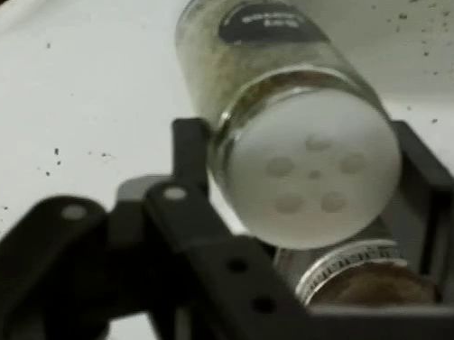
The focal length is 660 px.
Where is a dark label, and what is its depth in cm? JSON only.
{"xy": [264, 21], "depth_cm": 18.2}
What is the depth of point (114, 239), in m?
0.119
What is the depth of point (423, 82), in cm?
23.3
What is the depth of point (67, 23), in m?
0.225
